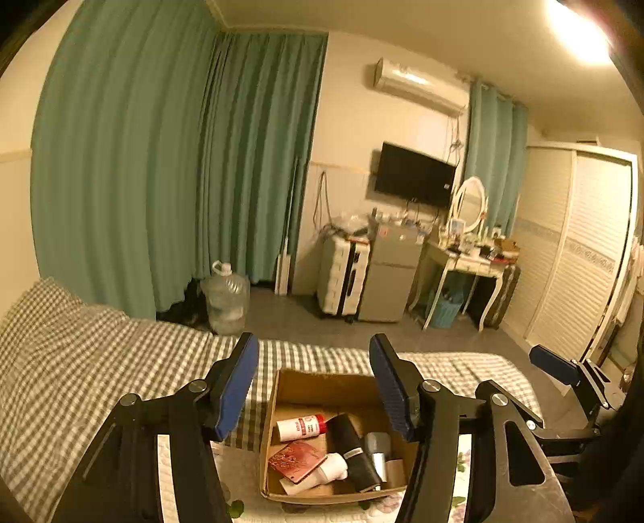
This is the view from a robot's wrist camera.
Question: Measure how far the spot at pixel 484,170 and the spot at pixel 291,122 are from each other. (in metres)
Answer: 1.83 metres.

Question: What's the depth to the spot at pixel 484,170, in metres?
Answer: 1.78 metres.

Question: Can you estimate how far the spot at pixel 355,121 is from the spot at pixel 514,287, in metres?
Answer: 2.14 metres.

